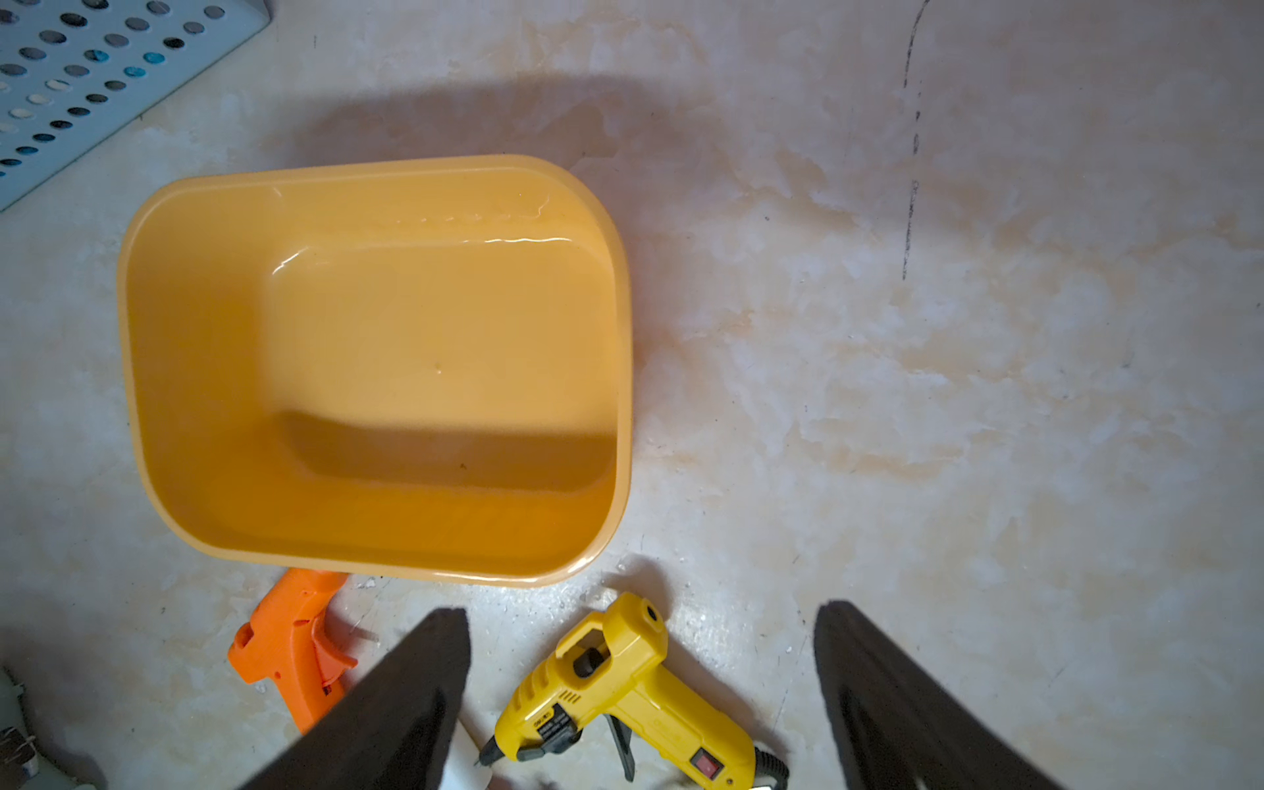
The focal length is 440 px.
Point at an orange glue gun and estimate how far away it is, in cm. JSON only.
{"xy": [283, 648], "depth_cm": 27.0}
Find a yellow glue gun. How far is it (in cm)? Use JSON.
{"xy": [603, 673], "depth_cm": 23.0}
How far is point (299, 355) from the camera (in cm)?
27.1
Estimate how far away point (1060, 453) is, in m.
0.210
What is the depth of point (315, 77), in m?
0.259
